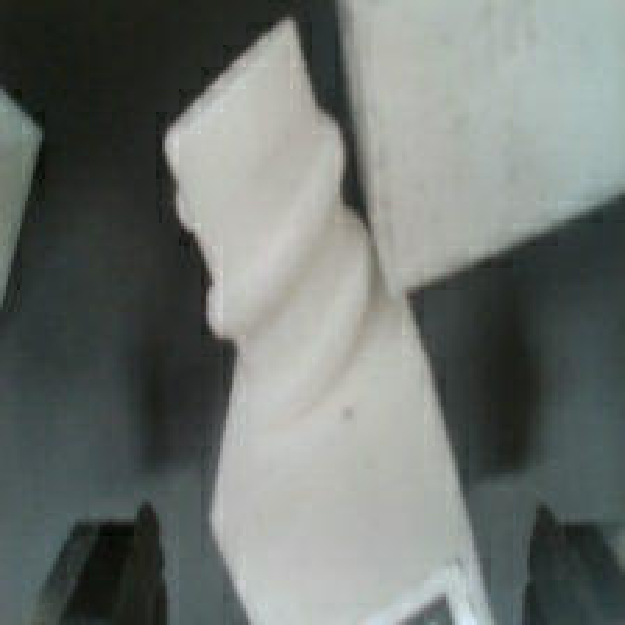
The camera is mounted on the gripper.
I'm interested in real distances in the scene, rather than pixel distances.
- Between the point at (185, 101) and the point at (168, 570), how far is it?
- 58 mm
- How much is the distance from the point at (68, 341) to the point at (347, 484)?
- 58 mm
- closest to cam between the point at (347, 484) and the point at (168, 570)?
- the point at (347, 484)
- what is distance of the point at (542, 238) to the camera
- 84 mm
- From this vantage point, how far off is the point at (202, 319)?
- 85 mm
